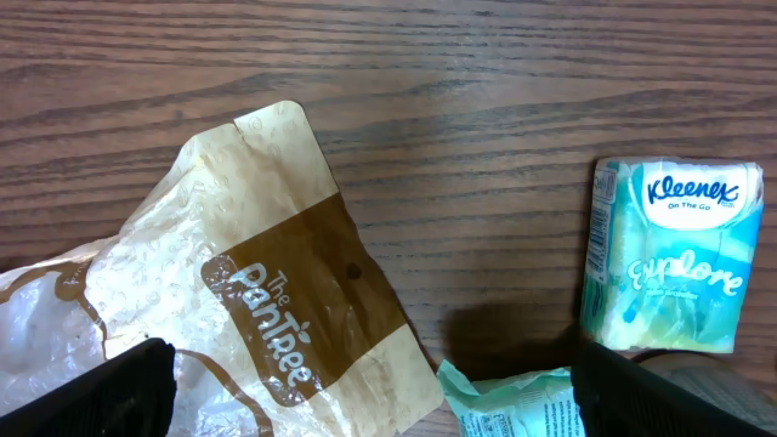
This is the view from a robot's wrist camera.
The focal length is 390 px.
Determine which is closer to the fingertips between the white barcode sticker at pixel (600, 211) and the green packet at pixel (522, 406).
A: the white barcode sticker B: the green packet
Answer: B: the green packet
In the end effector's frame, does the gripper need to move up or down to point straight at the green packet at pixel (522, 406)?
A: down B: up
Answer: A: down
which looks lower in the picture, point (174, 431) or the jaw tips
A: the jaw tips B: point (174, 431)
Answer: B: point (174, 431)
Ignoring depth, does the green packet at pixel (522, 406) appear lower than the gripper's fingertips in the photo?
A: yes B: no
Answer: A: yes
